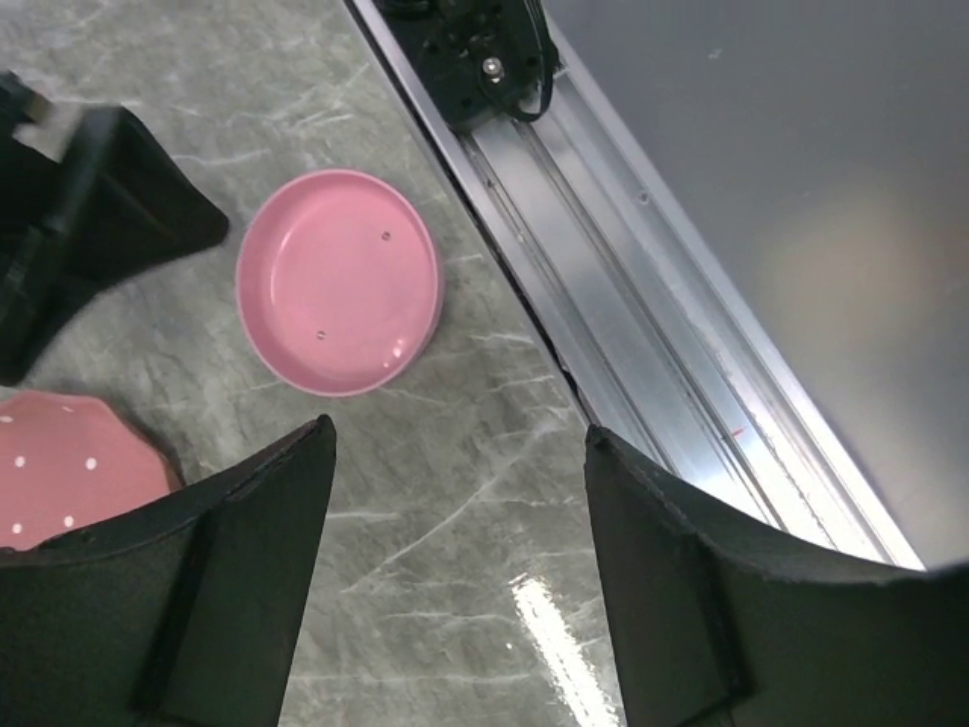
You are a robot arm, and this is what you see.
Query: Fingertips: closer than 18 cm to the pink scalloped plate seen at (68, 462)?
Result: No
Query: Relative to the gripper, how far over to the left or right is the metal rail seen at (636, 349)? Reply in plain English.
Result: The arm's lateral step to align the jaws with the metal rail seen at (636, 349) is 7.9 cm right.
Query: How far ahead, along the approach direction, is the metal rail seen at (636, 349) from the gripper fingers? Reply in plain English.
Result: The approach depth from the fingertips to the metal rail seen at (636, 349) is about 11.0 cm.
